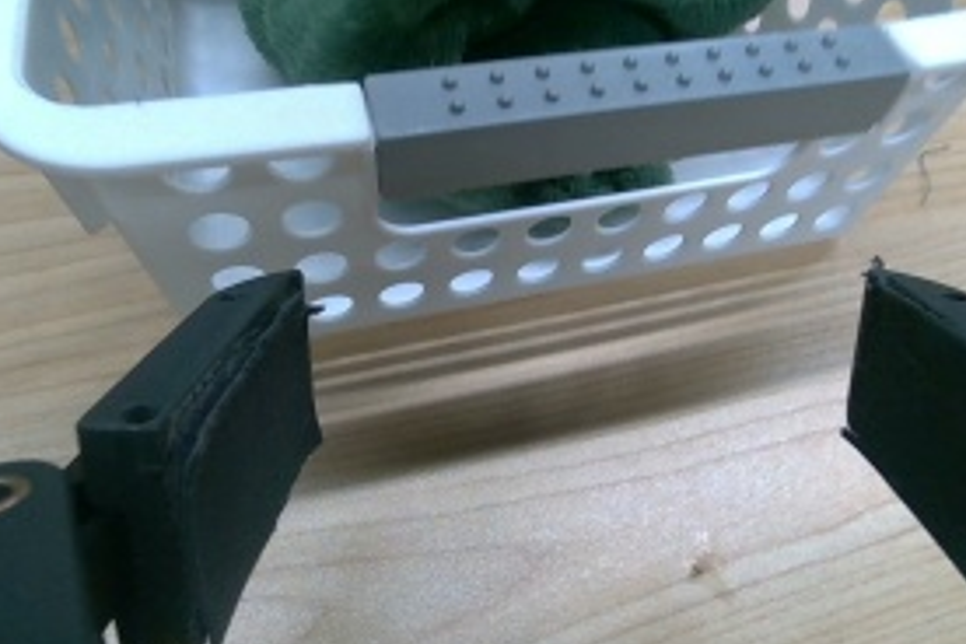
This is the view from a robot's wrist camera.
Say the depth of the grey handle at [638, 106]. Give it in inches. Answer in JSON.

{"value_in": 4.0}

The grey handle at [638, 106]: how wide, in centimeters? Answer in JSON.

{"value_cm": 1.6}

